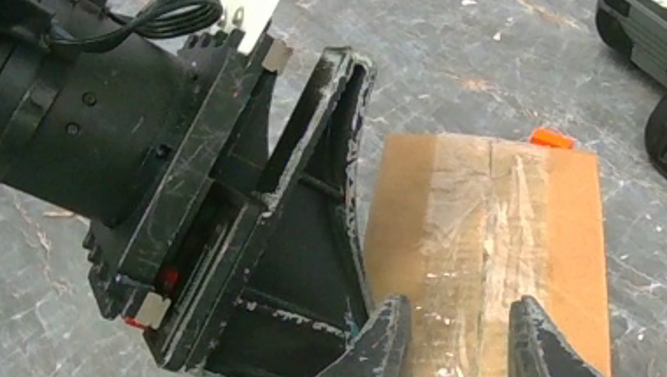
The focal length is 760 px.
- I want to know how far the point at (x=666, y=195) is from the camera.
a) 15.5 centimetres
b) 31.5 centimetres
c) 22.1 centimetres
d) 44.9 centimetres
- d)
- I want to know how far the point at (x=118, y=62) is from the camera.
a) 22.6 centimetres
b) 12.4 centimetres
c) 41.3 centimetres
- a)
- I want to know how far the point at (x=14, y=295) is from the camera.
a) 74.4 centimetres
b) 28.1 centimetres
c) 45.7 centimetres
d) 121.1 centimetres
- c)
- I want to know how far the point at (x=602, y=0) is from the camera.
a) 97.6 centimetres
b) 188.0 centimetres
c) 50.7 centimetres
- c)
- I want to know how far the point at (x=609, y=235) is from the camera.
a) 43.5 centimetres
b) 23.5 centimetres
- a)
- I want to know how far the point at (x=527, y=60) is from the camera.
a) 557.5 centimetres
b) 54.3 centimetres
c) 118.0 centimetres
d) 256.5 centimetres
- b)
